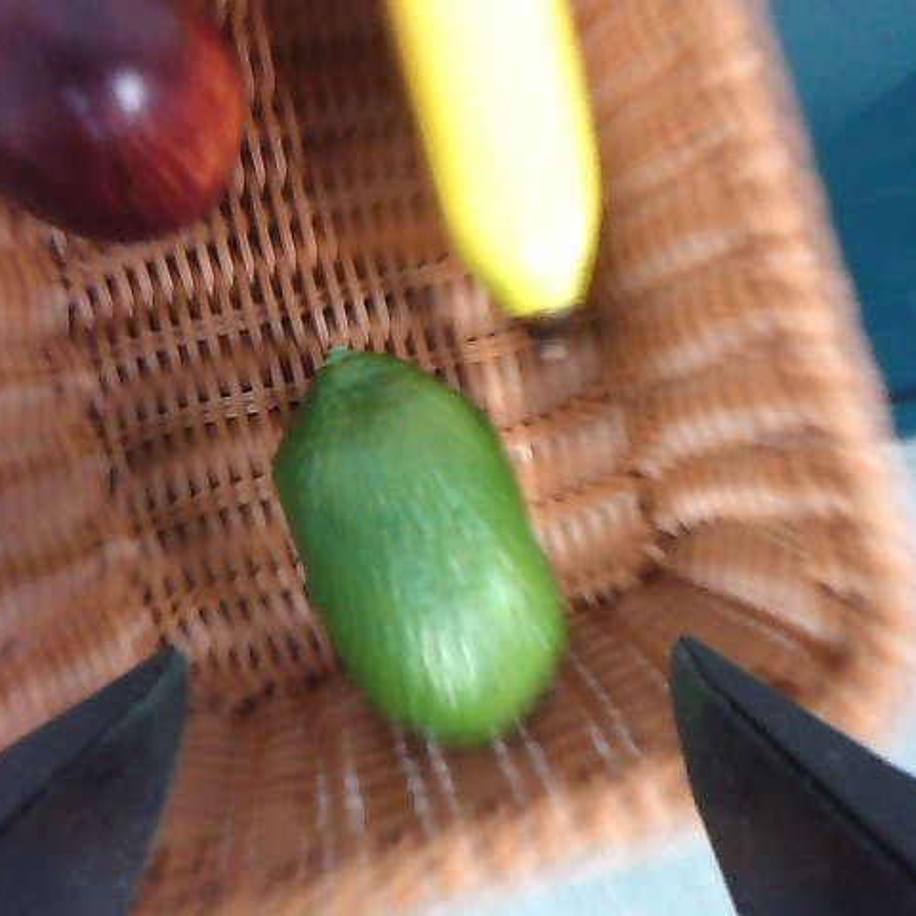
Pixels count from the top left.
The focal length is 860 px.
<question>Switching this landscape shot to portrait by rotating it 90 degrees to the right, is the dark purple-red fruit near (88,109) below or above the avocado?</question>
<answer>above</answer>
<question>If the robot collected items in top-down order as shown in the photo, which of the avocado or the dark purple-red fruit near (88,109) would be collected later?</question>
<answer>the avocado</answer>
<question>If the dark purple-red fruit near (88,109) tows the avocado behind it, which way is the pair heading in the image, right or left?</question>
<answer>left</answer>
